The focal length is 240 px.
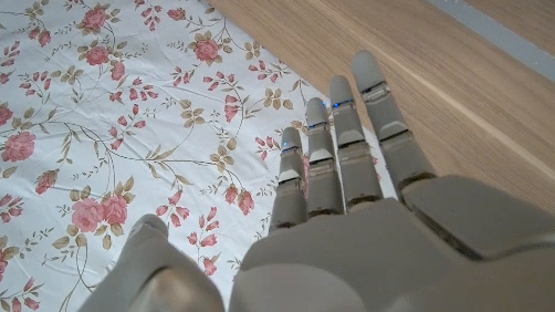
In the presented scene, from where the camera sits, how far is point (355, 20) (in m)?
0.369

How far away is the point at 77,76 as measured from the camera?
51.9 cm

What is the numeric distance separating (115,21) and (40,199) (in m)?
0.393

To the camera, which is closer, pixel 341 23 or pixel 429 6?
pixel 429 6

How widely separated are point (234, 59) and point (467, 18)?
0.415 meters

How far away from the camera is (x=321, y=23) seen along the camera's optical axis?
41.4 centimetres

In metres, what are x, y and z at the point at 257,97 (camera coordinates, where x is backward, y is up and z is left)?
(-0.522, 0.114, 0.044)

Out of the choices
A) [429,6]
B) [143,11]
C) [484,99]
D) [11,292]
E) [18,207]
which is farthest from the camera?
[143,11]

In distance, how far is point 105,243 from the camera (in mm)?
407

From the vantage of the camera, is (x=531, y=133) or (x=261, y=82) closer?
(x=531, y=133)

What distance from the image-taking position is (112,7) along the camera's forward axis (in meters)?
0.584

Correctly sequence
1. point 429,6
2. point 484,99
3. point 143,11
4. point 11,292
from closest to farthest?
point 429,6 < point 484,99 < point 11,292 < point 143,11

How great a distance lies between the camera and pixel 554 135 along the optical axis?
0.985 ft

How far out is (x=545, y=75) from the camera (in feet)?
0.873

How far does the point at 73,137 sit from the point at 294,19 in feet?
1.552

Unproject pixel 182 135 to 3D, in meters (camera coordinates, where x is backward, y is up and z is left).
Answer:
(-0.484, 0.037, 0.189)

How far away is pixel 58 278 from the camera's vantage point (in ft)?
1.258

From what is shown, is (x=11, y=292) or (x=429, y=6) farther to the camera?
(x=11, y=292)

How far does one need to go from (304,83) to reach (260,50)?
0.413ft

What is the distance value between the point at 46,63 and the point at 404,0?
697 millimetres

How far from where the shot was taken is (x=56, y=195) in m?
0.431

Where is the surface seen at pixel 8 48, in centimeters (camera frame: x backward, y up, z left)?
(-53.4, 22.1, 60.2)

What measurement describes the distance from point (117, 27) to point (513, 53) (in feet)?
2.346
